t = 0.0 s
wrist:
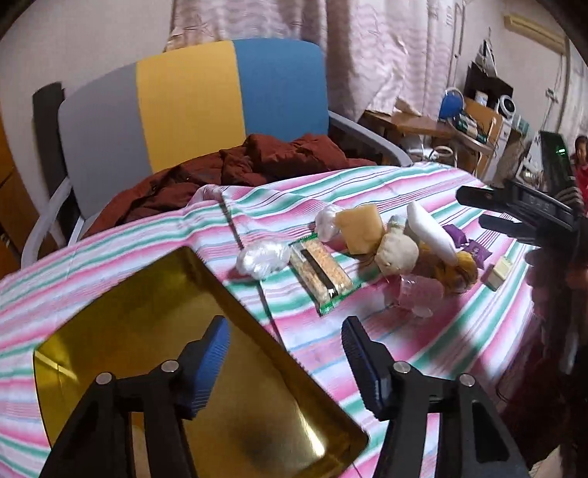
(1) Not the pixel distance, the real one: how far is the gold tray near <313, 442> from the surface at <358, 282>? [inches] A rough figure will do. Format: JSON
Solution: {"answer_in": 8}
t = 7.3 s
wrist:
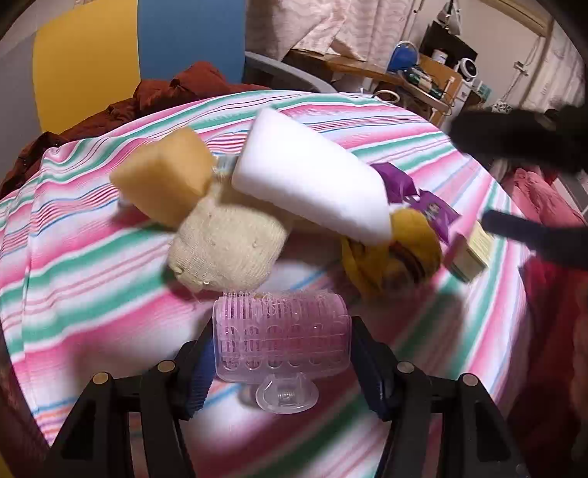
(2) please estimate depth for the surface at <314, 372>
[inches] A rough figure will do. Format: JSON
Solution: {"answer_in": 4}
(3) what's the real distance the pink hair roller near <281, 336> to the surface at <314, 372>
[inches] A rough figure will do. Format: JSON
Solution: {"answer_in": 1}
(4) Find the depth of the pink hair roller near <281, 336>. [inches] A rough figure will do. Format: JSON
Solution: {"answer_in": 4}
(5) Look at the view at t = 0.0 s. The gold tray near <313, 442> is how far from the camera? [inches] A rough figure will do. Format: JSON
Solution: {"answer_in": 6}
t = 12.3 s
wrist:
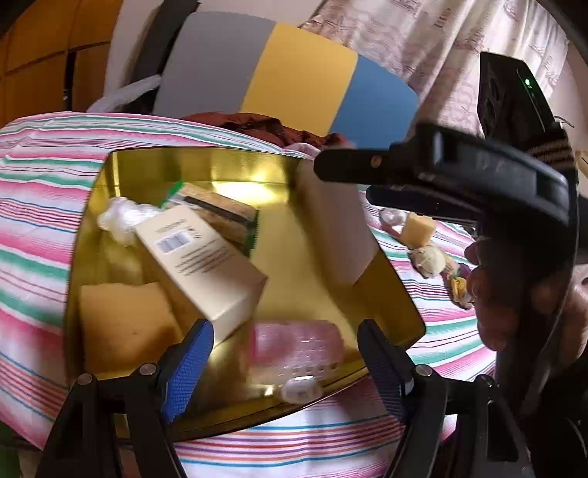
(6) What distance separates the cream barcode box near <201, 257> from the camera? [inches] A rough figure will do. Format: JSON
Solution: {"answer_in": 6}
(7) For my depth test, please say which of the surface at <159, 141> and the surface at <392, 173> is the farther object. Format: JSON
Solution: {"answer": "surface at <159, 141>"}
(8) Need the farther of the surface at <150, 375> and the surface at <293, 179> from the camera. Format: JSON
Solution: {"answer": "surface at <293, 179>"}
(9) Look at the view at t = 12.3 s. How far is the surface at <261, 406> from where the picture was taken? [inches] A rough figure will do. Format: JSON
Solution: {"answer_in": 5}
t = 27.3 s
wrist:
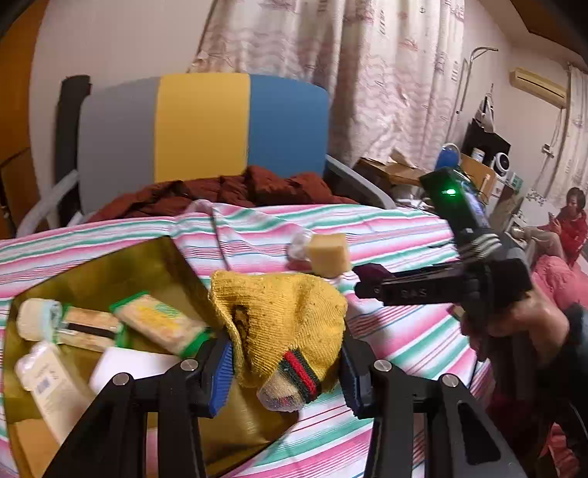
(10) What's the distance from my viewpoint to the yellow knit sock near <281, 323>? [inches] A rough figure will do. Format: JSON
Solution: {"answer_in": 4}
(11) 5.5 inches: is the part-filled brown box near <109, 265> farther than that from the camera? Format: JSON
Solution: {"answer": true}
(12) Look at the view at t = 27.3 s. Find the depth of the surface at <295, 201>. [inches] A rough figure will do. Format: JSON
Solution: {"answer_in": 23}
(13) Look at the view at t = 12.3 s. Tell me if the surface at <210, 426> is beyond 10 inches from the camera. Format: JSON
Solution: {"answer": false}
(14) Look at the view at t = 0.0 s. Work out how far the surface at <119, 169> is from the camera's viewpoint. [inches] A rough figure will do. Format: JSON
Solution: {"answer_in": 27}
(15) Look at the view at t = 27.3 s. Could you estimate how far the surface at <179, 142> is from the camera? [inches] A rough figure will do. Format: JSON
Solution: {"answer_in": 31}
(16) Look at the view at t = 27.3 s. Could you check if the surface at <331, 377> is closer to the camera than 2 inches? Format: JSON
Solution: {"answer": false}
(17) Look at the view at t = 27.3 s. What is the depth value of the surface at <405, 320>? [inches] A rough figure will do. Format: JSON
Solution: {"answer_in": 12}
